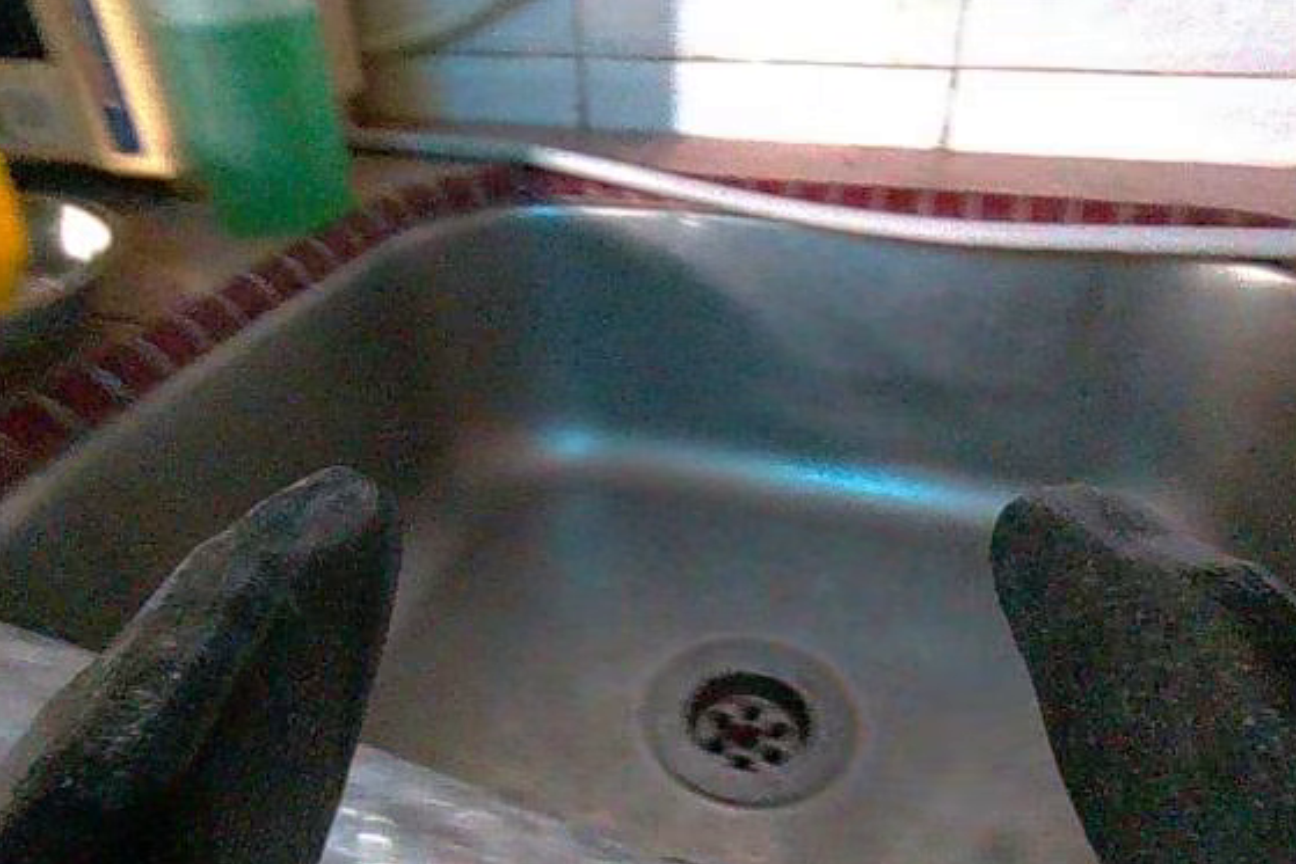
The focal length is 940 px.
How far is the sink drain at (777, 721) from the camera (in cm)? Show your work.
True size ≈ 8.0 cm
Edge pixels: (648, 721), (854, 721)
Apparent size = 854 - 648 = 206 px
Distance from the camera = focal length × true size / apparent size = 940 × 8.0 / 206 = 36.5 cm
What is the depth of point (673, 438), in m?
0.475
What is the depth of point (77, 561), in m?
0.280
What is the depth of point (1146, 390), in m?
0.376
